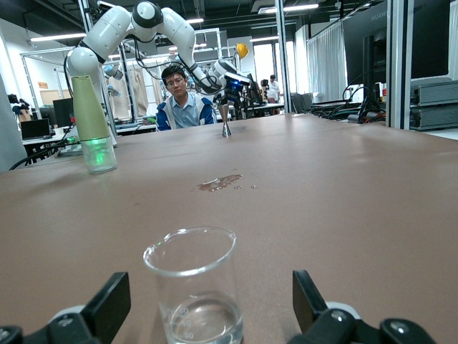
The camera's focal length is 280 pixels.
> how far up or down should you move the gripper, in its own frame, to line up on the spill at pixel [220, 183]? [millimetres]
up 6
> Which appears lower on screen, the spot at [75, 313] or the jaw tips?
the spot at [75, 313]
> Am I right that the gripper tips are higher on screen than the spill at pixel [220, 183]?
no
